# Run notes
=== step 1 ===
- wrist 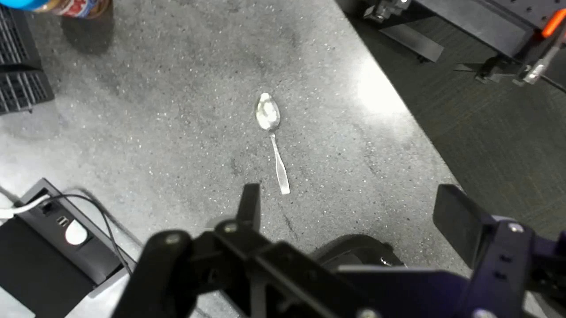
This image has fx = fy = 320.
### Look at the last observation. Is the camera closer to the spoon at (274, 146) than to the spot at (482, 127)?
yes

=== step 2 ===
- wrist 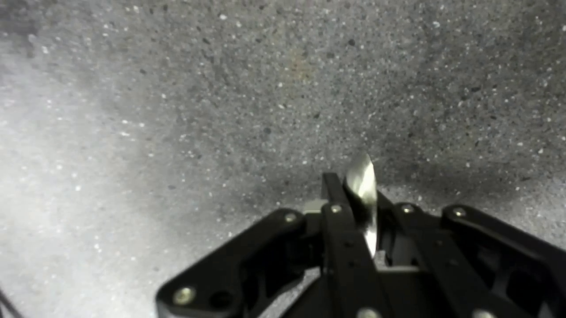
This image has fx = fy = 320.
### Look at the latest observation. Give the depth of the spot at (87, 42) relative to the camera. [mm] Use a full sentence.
The z-distance from the camera to the spot at (87, 42) is 193mm.

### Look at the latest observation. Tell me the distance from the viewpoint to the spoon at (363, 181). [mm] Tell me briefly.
The spoon at (363, 181) is at a depth of 152mm.

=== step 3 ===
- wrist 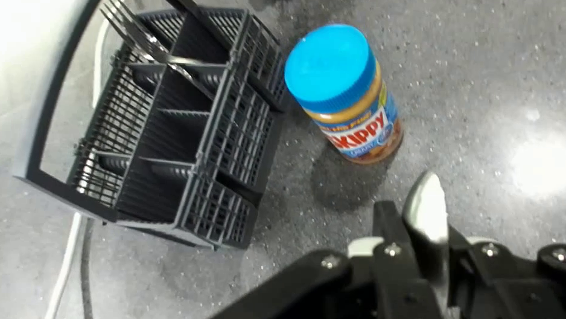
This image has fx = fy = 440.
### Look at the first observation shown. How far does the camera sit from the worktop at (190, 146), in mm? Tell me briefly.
The scene depth at the worktop at (190, 146) is 534mm.

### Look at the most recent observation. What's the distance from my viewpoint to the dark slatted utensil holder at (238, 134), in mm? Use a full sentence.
Along the camera's viewing axis, the dark slatted utensil holder at (238, 134) is 427mm out.

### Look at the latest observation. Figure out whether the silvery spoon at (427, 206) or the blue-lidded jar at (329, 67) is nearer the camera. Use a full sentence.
Looking at the blue-lidded jar at (329, 67) and the silvery spoon at (427, 206), the camera sits closer to the silvery spoon.

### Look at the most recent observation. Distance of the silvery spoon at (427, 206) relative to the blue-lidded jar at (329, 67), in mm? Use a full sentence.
The blue-lidded jar at (329, 67) and the silvery spoon at (427, 206) sit about 204mm from each other.

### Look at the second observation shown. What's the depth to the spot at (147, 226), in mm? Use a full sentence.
The camera sees the spot at (147, 226) at a depth of 231mm.

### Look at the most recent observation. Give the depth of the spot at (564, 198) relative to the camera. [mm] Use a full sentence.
The estimated depth of the spot at (564, 198) from the camera is 350mm.

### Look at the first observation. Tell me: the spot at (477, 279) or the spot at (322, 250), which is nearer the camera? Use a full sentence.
Comparing how far the spot at (477, 279) and the spot at (322, 250) are from the camera, the nearer is the spot at (477, 279).

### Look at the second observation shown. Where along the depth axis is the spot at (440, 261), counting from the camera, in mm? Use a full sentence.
Along the camera's viewing axis, the spot at (440, 261) is 92mm out.

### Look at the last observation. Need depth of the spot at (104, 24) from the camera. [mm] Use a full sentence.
The distance from the camera to the spot at (104, 24) comes out to 716mm.

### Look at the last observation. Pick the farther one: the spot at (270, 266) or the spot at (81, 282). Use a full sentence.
When the spot at (270, 266) and the spot at (81, 282) are compared by camera distance, the farther is the spot at (81, 282).

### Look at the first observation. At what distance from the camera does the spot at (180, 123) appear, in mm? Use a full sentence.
The photo places the spot at (180, 123) at a depth of 522mm.

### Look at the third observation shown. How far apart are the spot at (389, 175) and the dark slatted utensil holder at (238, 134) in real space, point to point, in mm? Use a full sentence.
Between the spot at (389, 175) and the dark slatted utensil holder at (238, 134), the distance is 150mm.

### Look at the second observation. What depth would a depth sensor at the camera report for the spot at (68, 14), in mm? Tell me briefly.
The camera is separated from the spot at (68, 14) by 190mm.

